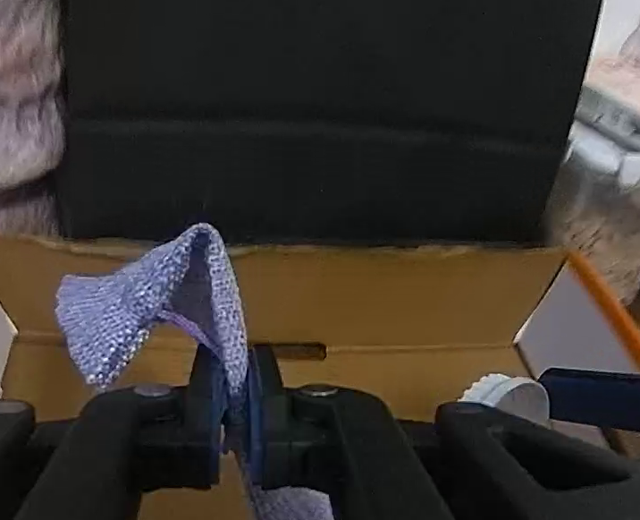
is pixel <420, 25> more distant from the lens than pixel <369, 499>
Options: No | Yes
Yes
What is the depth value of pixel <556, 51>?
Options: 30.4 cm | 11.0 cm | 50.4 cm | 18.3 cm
30.4 cm
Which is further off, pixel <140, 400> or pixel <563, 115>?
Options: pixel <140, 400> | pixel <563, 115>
pixel <563, 115>
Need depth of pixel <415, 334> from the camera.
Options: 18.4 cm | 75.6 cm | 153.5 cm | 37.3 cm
37.3 cm
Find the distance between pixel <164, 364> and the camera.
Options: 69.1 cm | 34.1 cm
34.1 cm
